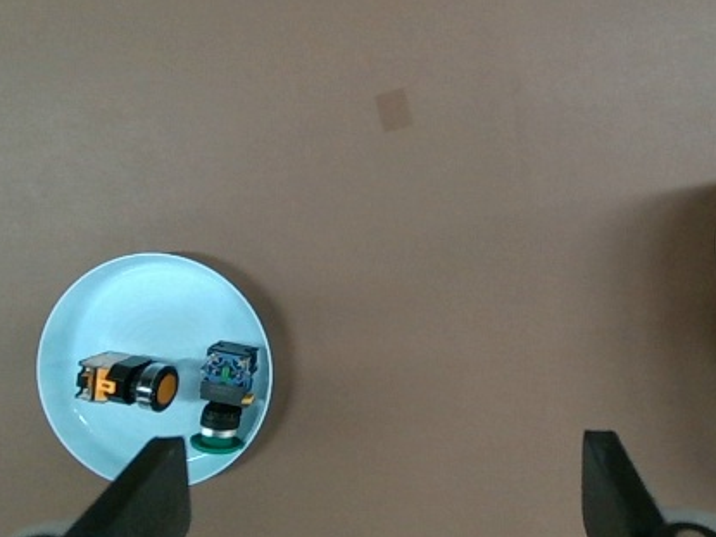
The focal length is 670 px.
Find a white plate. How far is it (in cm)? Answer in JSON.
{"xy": [159, 306], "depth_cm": 52.8}
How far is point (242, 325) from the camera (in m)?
0.524
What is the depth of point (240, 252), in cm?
52.7
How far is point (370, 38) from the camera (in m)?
0.519
